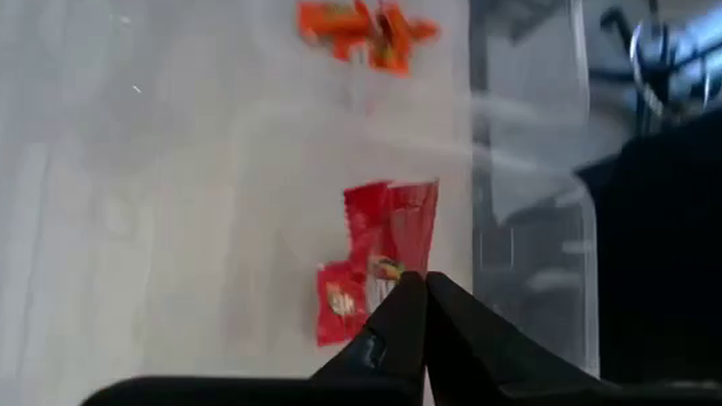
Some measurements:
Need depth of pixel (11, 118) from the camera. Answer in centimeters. 31.2 centimeters
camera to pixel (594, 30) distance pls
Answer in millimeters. 1904 millimeters
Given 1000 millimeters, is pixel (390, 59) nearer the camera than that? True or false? true
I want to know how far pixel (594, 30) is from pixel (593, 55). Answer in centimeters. 13.3 centimeters
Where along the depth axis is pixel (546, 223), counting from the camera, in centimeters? 37.1 centimeters
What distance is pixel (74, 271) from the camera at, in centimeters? 30.9 centimeters
